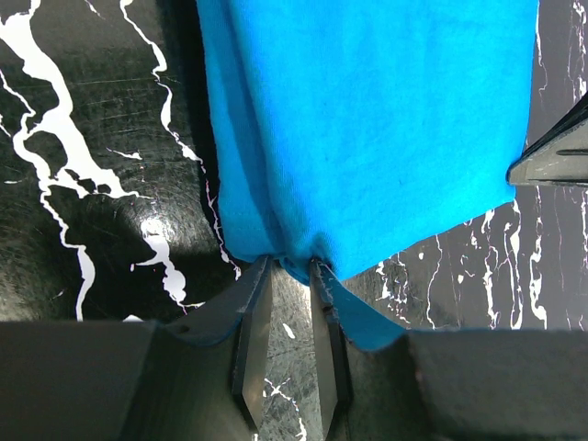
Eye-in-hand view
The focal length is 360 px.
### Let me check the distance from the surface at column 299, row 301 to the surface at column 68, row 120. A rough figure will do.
12 centimetres

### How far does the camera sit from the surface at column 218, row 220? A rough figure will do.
15 centimetres

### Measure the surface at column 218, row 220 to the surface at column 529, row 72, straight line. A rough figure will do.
24 centimetres

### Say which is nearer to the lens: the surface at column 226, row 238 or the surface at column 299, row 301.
the surface at column 226, row 238

